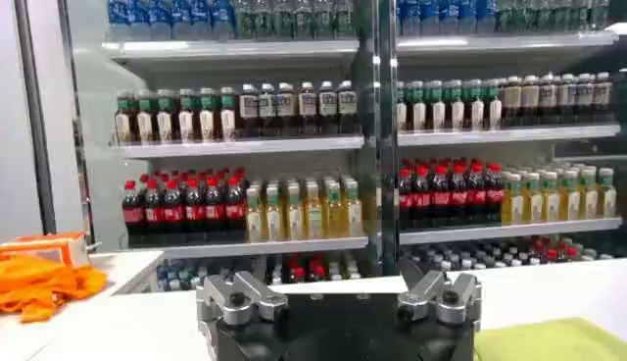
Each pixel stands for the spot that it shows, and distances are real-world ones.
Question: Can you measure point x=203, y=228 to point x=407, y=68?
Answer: 104 centimeters

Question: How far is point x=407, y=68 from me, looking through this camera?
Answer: 136 centimeters

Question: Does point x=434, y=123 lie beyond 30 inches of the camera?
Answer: Yes

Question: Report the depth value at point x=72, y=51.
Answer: 110 centimeters

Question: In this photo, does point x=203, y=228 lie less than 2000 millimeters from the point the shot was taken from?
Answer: Yes

